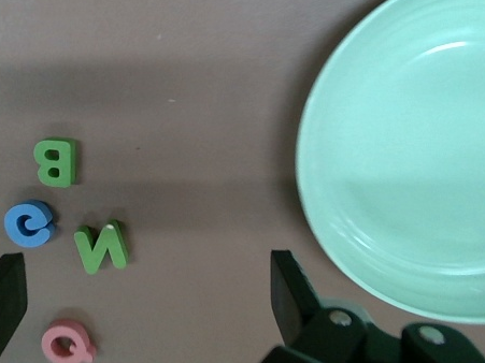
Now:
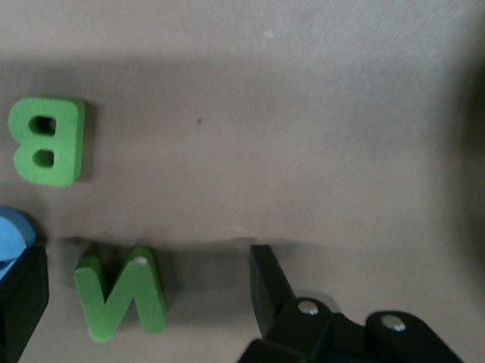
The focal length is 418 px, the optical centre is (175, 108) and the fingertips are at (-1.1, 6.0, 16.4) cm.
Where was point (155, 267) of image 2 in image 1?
[119, 229]
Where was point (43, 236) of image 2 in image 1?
[56, 215]
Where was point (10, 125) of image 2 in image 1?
[34, 155]
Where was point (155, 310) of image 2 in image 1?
[120, 254]
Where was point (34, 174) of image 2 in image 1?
[49, 181]
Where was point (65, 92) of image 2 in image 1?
[63, 135]
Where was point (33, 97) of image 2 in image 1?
[46, 139]
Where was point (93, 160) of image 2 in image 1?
[81, 172]
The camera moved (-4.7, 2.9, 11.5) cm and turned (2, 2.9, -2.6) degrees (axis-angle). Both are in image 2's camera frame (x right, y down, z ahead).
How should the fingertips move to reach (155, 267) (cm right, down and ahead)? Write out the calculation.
Same point in image 1: (119, 229)
Lens distortion: small
Corrected for the turn = (119, 229) rotated by (-2, -2.9, 2.6) degrees = (91, 243)
Parallax in x = 91 - 155 = -64 px
Pixels from centre = 91 - 175 = -84 px
Depth = (focal length * move right - pixels from centre * move ahead) / parallax = (418 * (-4.7) - (-84) * 11.5) / (-64) = (-1964.6 - (-966)) / (-64) = -998.6 / (-64) = 15.6 cm
Right of the camera = (x - centre x) * depth / focal length = (155 - 175) * 15.6 / 418 = -0.7 cm
Down from the camera = (y - centre y) * depth / focal length = (267 - 108) * 15.6 / 418 = 5.9 cm
From the fingertips = (right, down, depth) - fingertips = (-0.7, 5.9, 15.6) - (-1.1, 6.0, 16.4) = (0.4, -0.1, -0.8) cm
Would closing now pinch that exact spot? yes
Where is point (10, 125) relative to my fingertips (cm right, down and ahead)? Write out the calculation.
Same point in image 1: (34, 155)
Lens distortion: small
Corrected for the turn = (34, 155) rotated by (-2, -2.9, 2.6) degrees = (7, 164)
Parallax in y = 164 - 125 = 39 px
Pixels from centre = 164 - 108 = 56 px
Depth = (focal length * move down - pixels from centre * move ahead) / parallax = (418 * 2.9 - 56 * 11.5) / 39 = (1212.2 - 644) / 39 = 568.2 / 39 = 14.6 cm
Right of the camera = (x - centre x) * depth / focal length = (10 - 175) * 14.6 / 418 = -5.8 cm
Down from the camera = (y - centre y) * depth / focal length = (125 - 108) * 14.6 / 418 = 0.6 cm
From the fingertips = (right, down, depth) - fingertips = (-5.8, 0.6, 14.6) - (-1.1, 6.0, 16.4) = (-4.7, -5.4, -1.8) cm
Would closing now pinch that exact spot? no
